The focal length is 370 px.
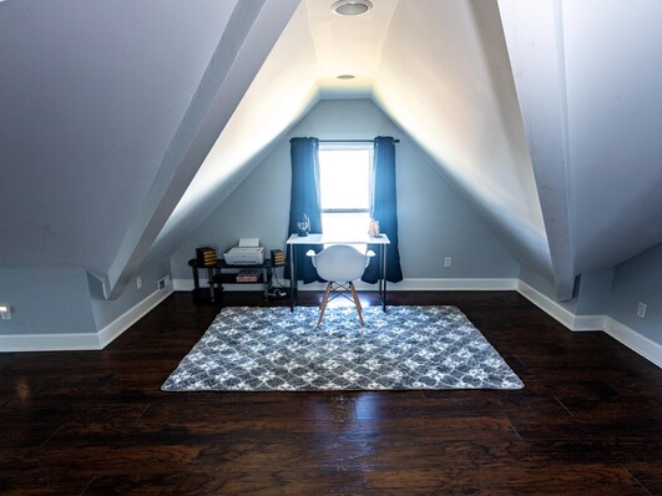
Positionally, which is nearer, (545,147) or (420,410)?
(545,147)

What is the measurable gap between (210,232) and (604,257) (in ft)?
12.7

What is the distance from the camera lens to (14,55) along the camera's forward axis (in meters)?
1.17

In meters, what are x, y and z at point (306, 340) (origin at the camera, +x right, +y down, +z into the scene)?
(-0.20, 0.79, 3.14)

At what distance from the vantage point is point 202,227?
173 inches

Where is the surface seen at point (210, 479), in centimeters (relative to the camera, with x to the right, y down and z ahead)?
(-56, 107, 176)

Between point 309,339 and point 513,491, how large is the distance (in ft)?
6.13

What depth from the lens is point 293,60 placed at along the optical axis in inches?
83.5

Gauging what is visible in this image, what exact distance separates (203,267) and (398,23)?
10.3 ft

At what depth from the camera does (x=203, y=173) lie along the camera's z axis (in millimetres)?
2395

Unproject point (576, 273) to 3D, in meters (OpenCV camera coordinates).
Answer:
(1.82, 0.19, 2.63)

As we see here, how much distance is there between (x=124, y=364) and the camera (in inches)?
111

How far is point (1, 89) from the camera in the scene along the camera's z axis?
1.29m

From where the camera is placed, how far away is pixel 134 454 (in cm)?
193

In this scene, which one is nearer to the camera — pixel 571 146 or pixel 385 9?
pixel 571 146

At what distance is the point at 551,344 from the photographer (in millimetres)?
2946

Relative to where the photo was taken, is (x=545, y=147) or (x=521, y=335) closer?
(x=545, y=147)

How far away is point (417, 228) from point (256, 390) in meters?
2.67

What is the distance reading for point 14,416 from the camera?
2.24 m

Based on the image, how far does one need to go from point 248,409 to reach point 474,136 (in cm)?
210

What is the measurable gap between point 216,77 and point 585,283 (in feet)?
10.7

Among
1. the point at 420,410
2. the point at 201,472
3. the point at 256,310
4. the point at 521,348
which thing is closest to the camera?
the point at 201,472

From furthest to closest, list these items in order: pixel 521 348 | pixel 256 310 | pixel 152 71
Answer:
pixel 256 310
pixel 521 348
pixel 152 71
